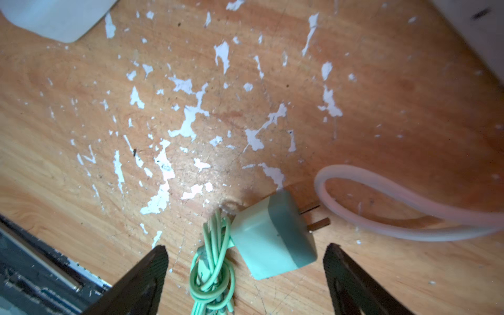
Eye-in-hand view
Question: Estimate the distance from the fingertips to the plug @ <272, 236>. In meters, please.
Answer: About 0.024 meters.

